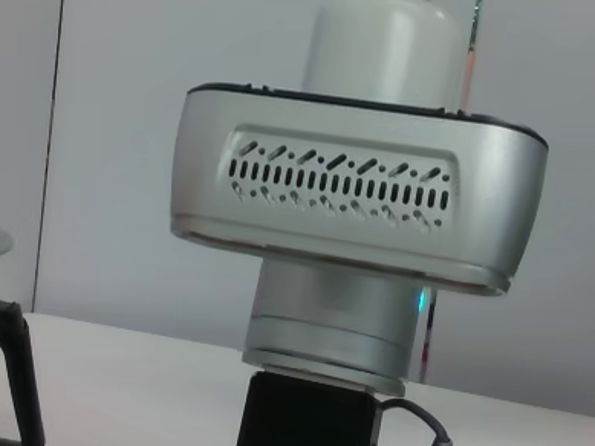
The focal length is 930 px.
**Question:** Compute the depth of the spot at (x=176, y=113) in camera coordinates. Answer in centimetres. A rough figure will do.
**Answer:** 91 centimetres

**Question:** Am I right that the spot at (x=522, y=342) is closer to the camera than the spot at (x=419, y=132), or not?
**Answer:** no

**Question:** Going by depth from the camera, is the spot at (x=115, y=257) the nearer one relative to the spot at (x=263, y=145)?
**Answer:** no

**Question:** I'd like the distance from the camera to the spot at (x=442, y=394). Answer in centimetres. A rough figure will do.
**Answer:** 84 centimetres

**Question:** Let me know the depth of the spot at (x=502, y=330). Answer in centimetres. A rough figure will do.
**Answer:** 90 centimetres

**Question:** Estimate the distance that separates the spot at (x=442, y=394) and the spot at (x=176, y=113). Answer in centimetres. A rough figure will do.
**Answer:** 36 centimetres

